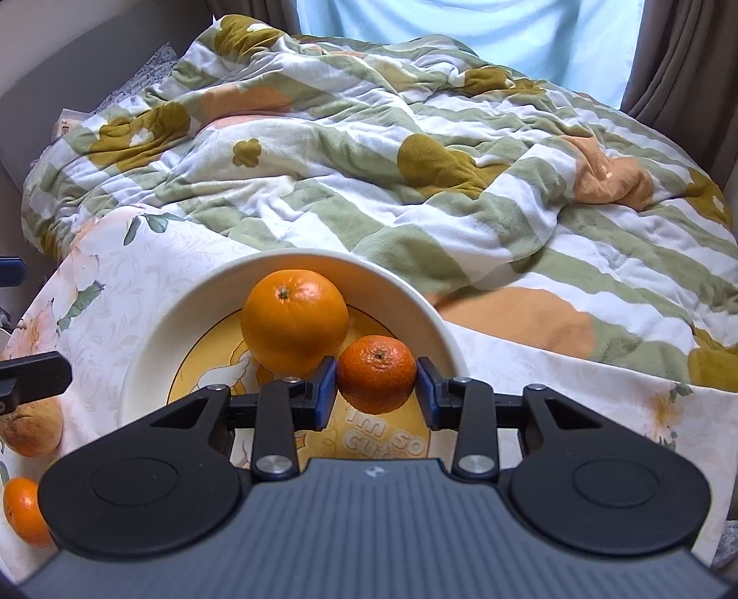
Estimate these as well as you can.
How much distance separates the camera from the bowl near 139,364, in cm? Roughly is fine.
17 cm.
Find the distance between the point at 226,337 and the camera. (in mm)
204 mm.
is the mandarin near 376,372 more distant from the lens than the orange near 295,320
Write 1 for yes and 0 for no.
0
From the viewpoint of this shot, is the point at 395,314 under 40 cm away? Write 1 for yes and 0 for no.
1
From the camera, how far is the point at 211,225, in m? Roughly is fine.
0.54 m.
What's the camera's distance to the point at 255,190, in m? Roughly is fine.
0.57 m.
